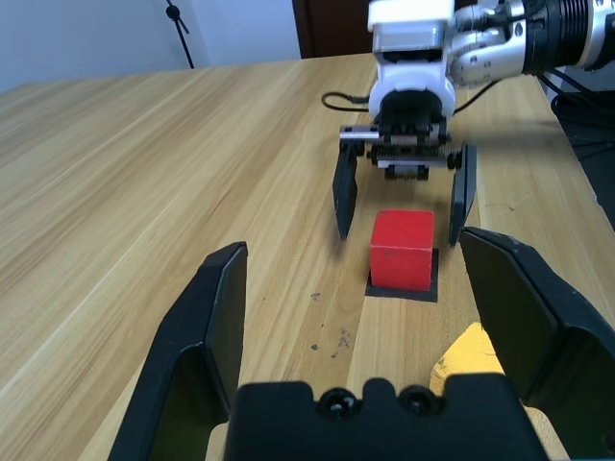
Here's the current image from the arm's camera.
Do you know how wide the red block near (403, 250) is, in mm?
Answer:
39 mm
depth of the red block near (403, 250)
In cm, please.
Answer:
24.2 cm
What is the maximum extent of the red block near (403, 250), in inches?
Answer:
2.2 in
